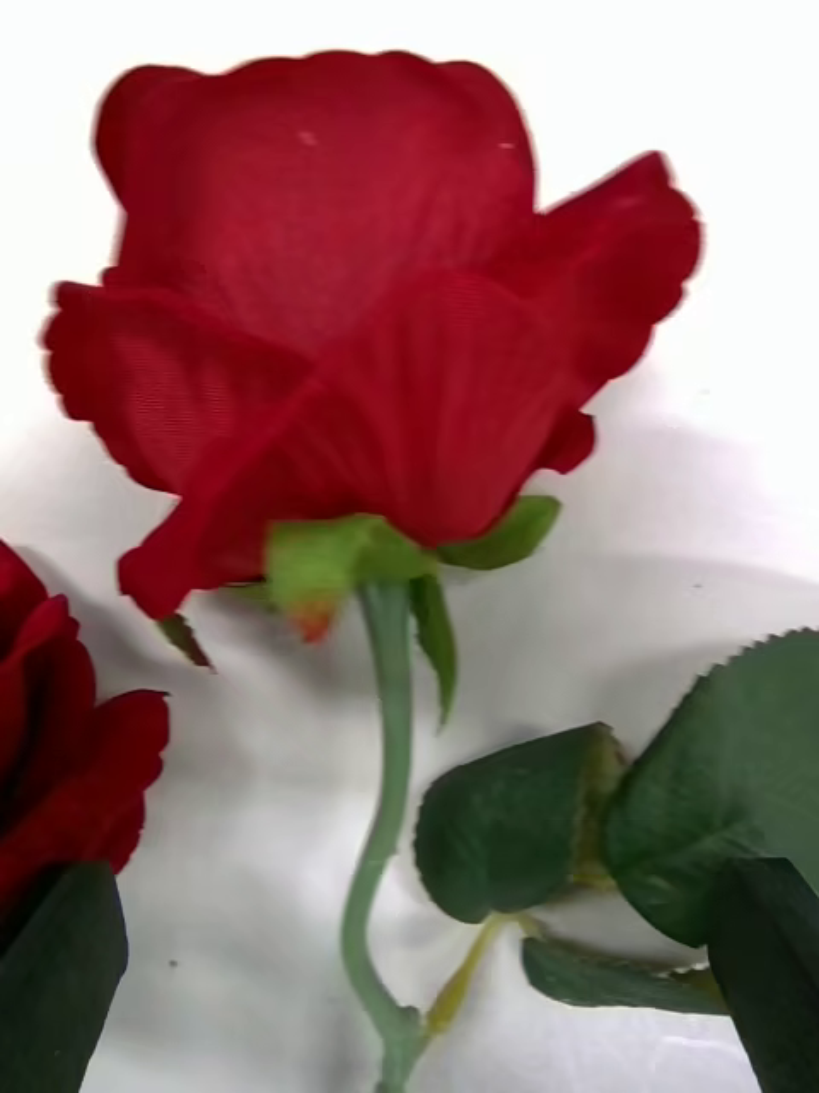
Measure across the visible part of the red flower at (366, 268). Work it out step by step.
Real span ≈ 5.6 cm
Edge pixels: (313, 56), (436, 545)
Span in the image = √((436 - 313)² + (545 - 56)²) = 504 px
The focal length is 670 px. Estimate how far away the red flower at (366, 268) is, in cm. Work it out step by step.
Distance from the camera = focal length × real span / span in the image = 670 × 5.6 / 504 = 7.4 cm
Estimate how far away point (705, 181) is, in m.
0.125
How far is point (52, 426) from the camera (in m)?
0.141
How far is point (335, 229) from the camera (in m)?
0.070
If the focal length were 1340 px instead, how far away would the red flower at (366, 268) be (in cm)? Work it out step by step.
Distance from the camera = focal length × real span / span in the image = 1340 × 5.6 / 504 = 14.9 cm
